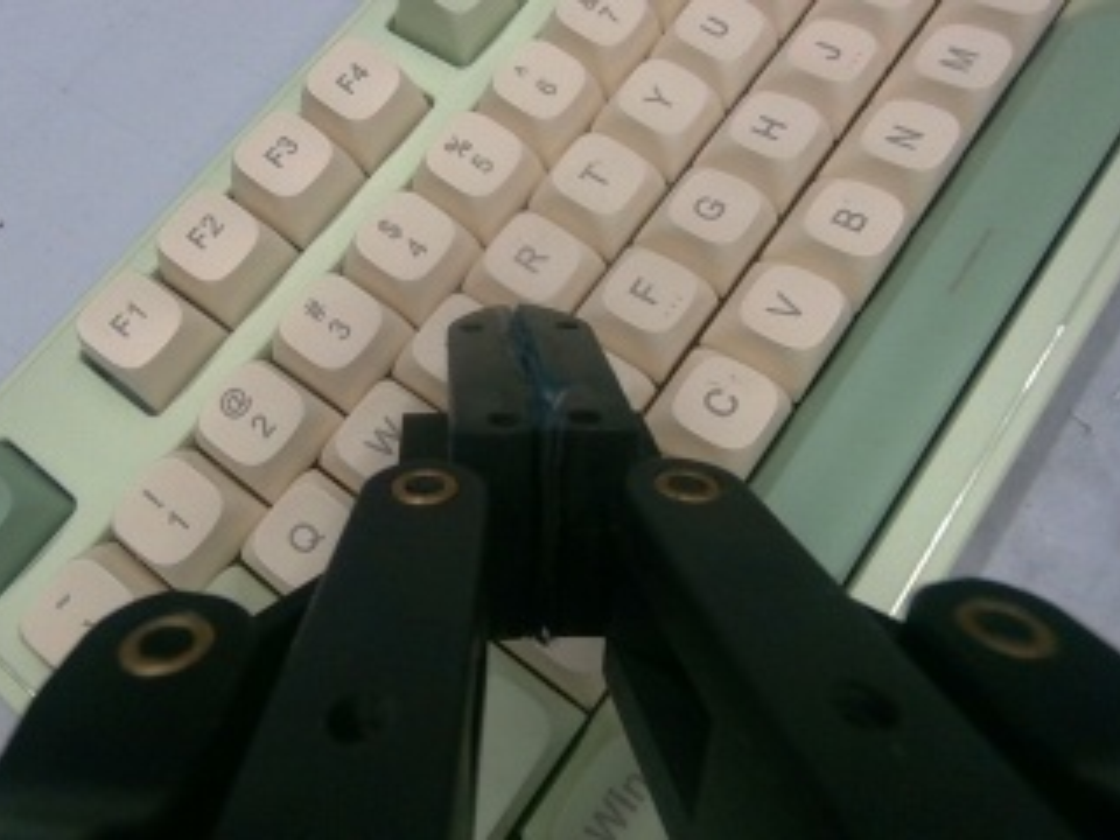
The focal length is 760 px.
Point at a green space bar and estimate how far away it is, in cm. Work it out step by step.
Location: (831, 481)
Endpoints: (916, 235), (1017, 297)
Size in the image = sqrt((1017 - 916)^2 + (297 - 235)^2) = 119 px
Actual size: about 1.7 cm
Distance from the camera = focal length * actual size / size in the image = 760 * 1.7 / 119 = 10.9 cm
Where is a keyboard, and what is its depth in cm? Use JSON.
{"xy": [831, 190], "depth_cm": 12.1}
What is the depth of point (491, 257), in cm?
12.3
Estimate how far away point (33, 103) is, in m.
0.199
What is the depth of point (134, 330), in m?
0.121
